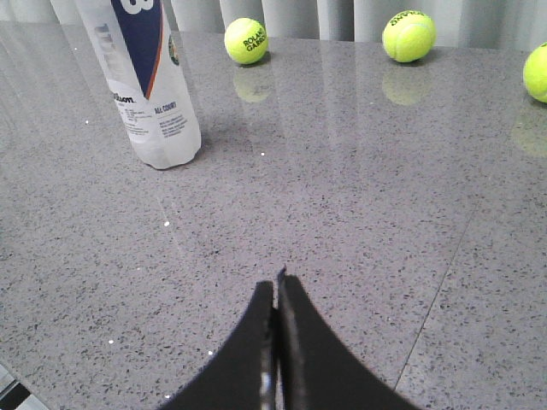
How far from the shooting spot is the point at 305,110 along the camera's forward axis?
1.705 ft

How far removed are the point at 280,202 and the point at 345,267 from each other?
0.097 meters

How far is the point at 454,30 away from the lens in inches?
23.72

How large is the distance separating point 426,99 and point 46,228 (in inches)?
16.92

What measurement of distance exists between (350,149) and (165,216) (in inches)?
7.76

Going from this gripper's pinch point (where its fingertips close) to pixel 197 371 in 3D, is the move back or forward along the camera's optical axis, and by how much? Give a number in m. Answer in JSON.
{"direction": "forward", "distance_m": 0.143}

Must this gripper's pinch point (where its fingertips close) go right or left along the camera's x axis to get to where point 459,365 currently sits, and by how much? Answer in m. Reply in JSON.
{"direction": "right", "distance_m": 0.104}

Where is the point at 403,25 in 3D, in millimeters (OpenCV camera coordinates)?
(172, -219, 547)

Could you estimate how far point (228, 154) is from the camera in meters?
0.462

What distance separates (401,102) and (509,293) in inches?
11.20

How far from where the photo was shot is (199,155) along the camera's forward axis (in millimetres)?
469

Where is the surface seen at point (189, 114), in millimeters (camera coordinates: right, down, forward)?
(-84, -84, 433)

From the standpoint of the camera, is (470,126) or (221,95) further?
(221,95)

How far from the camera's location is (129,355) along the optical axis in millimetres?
275

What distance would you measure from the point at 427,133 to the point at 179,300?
29.8 cm

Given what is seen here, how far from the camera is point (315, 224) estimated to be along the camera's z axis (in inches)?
13.83

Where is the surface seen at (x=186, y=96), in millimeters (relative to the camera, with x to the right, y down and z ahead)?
(-85, -100, 426)

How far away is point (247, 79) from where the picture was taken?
626 mm

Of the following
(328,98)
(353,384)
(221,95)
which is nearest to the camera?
(353,384)

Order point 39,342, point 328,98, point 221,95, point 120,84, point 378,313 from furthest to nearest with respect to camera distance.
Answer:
point 221,95 → point 328,98 → point 120,84 → point 39,342 → point 378,313

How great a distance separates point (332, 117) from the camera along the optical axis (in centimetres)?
49.5

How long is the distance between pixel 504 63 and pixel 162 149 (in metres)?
0.441

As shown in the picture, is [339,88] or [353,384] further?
[339,88]

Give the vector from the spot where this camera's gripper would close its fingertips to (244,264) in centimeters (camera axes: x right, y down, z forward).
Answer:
(-2.3, 2.2, 21.0)

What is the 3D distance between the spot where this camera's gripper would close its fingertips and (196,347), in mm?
178

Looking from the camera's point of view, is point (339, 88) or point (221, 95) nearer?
point (339, 88)

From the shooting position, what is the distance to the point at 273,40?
75.2 cm
